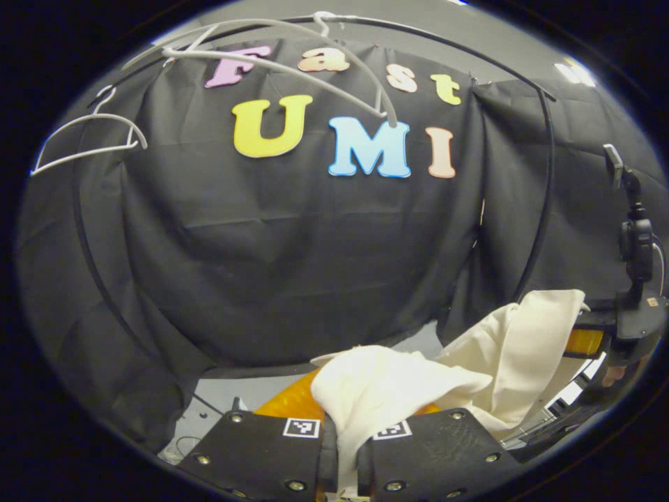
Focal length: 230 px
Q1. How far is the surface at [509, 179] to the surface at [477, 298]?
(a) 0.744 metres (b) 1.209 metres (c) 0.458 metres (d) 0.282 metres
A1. a

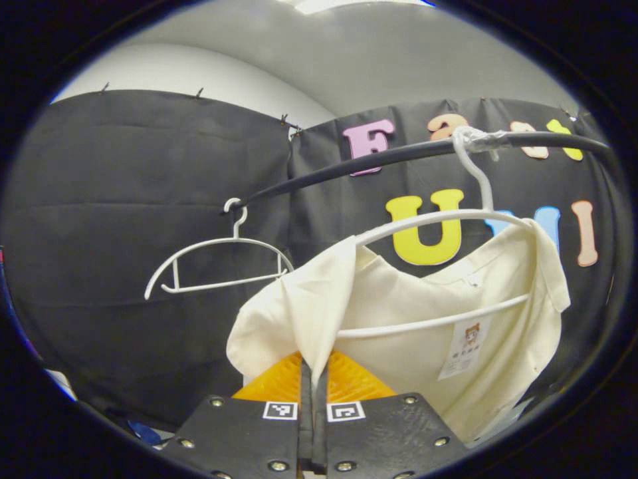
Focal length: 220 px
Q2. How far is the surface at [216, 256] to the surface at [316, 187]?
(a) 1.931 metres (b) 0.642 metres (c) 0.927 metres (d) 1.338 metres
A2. b

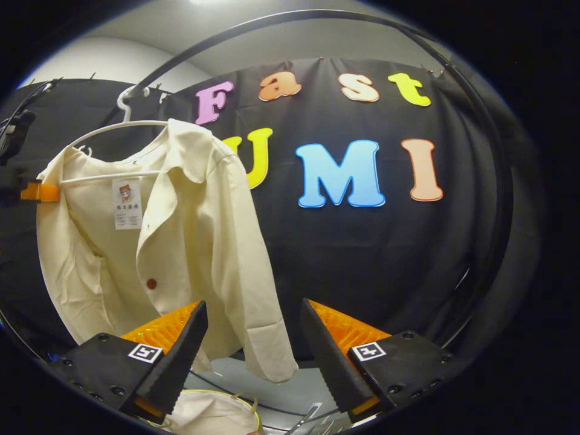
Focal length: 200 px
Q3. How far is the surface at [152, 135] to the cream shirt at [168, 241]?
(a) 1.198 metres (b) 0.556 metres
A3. a

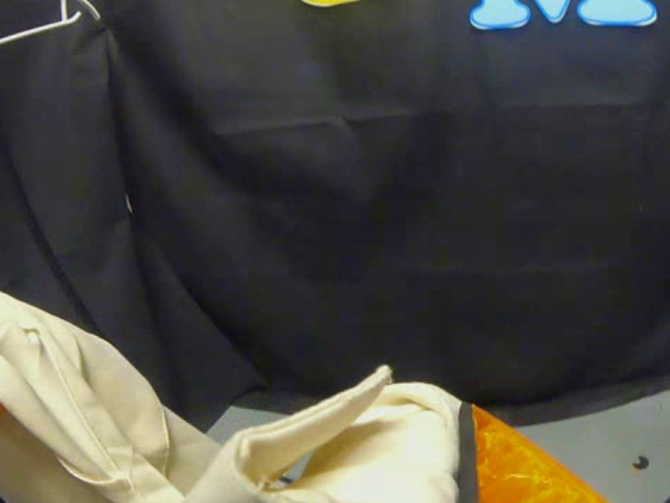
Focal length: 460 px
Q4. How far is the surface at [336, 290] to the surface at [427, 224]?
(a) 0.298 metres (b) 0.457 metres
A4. a

